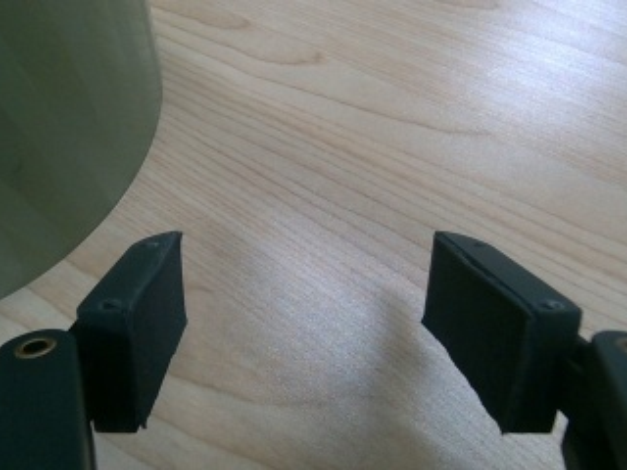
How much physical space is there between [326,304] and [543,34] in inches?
5.46

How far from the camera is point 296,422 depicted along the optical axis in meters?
0.111

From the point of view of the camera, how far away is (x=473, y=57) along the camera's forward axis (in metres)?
0.166

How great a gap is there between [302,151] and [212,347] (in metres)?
0.070

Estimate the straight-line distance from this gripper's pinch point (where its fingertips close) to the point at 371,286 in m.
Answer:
0.025

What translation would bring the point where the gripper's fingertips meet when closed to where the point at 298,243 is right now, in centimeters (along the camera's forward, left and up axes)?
(1.8, 0.2, 0.4)

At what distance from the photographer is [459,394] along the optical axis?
0.117m

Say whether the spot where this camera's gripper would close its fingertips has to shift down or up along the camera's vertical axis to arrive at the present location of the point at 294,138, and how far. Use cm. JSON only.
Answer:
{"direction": "up", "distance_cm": 4.0}

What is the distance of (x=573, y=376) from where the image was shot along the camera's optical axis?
0.069 meters

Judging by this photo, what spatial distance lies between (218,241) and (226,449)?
58mm

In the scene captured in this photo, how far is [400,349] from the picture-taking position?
0.395 ft

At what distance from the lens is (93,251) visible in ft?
0.413

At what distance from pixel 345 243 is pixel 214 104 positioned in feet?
0.229

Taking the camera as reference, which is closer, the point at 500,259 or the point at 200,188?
the point at 500,259

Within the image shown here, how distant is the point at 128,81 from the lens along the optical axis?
115mm

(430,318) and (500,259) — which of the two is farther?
(430,318)

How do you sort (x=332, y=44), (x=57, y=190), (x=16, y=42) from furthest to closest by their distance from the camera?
(x=332, y=44) → (x=57, y=190) → (x=16, y=42)

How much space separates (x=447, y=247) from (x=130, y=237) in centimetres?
9.3

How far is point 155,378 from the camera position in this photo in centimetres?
7.6

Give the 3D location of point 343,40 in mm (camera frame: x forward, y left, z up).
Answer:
(166, -11, 76)

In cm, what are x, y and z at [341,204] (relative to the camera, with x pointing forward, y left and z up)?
(13.8, -0.9, 1.0)

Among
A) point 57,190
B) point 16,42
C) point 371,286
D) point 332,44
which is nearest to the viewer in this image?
point 16,42

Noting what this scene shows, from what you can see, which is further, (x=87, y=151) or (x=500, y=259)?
(x=87, y=151)

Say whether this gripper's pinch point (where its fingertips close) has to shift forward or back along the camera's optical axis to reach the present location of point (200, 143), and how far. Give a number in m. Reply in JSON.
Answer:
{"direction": "forward", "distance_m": 0.031}

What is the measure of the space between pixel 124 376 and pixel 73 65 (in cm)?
6.9

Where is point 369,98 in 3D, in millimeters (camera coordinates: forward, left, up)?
(156, -20, 49)

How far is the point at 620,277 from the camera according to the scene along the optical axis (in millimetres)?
134
